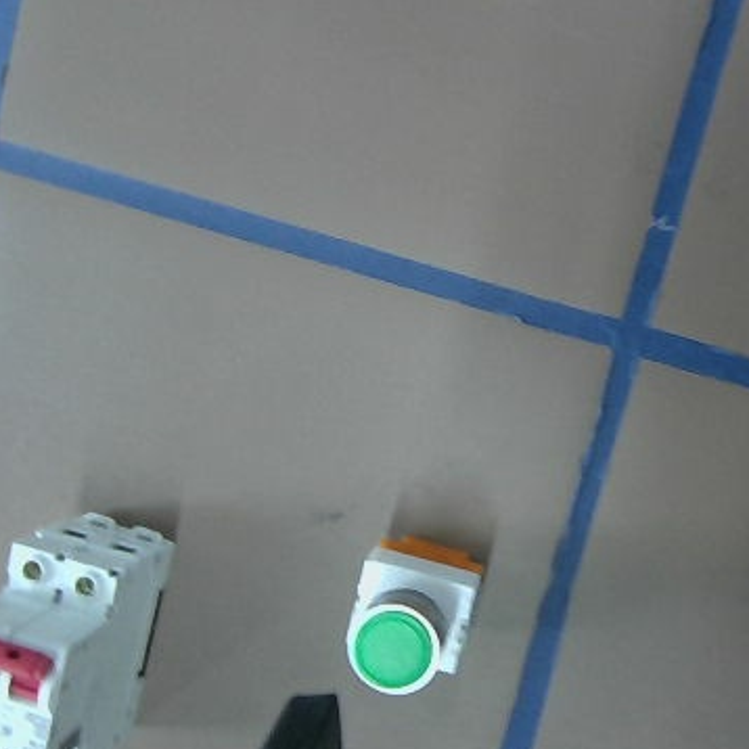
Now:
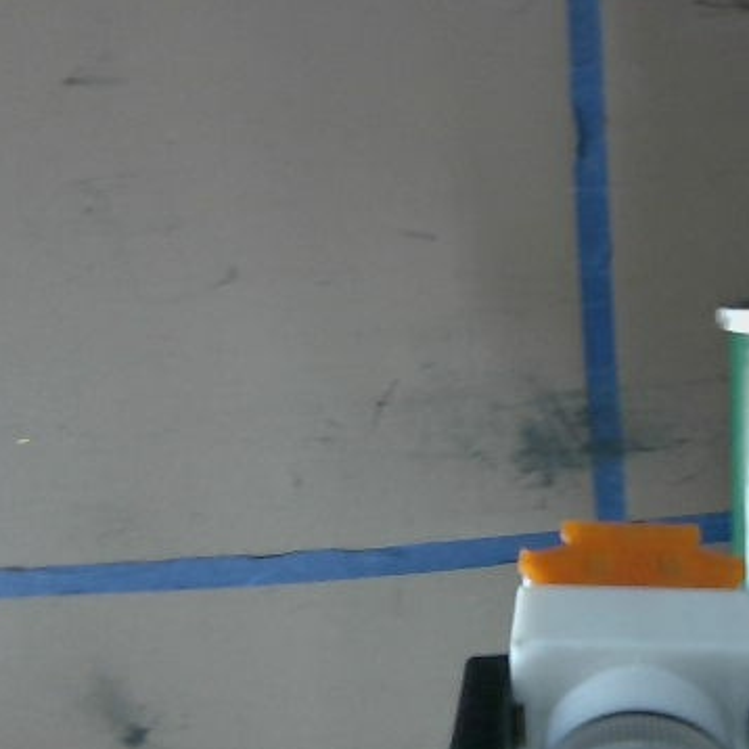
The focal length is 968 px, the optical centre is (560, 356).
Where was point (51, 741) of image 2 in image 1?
[722, 537]
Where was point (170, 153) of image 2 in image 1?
out of view
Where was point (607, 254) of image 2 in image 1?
out of view
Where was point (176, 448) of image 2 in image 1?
out of view
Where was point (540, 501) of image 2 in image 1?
out of view
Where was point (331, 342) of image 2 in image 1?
out of view
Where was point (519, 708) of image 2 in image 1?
moved
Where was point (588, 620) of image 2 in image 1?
out of view
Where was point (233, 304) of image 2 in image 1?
out of view
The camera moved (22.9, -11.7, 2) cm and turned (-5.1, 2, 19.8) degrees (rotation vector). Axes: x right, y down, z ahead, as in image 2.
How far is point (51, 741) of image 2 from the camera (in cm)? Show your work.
In image 1: (722, 537)
Lens distortion: small
With the camera's turn undone = (722, 537) rotated by (5.1, -2, -19.8) degrees = (723, 391)
Disparity in x = 723 − 51 = 672 px
Pixels from centre = 723 − 560 = 163 px
Depth = (focal length × move right − pixels from centre × move ahead) ÷ disparity = (968 × 22.9 − 163 × 2) ÷ 672 = (22167.2 − 326) ÷ 672 = 21841.2 ÷ 672 = 32.5 cm
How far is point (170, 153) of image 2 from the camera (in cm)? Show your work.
In image 1: out of view, so can't triangulate
Estimated depth ≈ 29.1 cm
